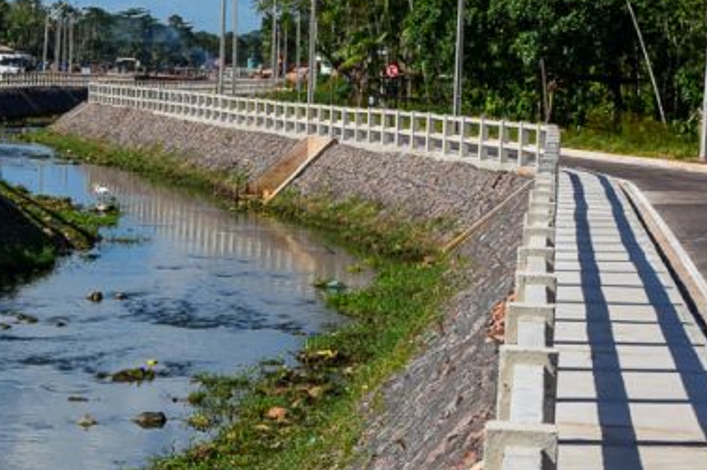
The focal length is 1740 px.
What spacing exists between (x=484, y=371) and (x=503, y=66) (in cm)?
5061

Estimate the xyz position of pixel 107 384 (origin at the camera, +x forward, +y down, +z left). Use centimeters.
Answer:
(2303, 197, 324)

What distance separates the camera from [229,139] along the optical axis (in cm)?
6393

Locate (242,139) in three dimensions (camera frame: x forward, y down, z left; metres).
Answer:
(62.65, -3.45, 3.99)

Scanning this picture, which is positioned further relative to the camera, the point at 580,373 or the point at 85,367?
the point at 85,367

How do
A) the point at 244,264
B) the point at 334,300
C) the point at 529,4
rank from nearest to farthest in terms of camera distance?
1. the point at 334,300
2. the point at 244,264
3. the point at 529,4

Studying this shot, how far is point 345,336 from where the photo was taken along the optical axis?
27.0m

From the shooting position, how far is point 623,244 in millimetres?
24829

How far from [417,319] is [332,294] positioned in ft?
14.0

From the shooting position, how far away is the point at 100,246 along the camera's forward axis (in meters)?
40.0

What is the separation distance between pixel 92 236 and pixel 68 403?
19.7 meters

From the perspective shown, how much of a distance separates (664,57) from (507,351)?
55.9 meters

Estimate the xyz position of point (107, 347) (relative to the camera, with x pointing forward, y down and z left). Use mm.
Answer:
(25906, 1667, 3646)

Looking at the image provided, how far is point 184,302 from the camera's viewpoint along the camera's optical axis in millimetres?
31254

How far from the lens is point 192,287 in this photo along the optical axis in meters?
33.3

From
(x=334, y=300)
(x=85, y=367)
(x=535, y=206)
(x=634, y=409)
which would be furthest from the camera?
(x=334, y=300)

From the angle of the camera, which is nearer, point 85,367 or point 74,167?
point 85,367

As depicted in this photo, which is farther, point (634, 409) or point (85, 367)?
point (85, 367)

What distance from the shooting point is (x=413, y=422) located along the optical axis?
16.8m

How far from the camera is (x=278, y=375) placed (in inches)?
926

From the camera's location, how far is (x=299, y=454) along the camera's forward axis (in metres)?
18.3

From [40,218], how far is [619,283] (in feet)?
79.0

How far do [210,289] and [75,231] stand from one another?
8.96 meters
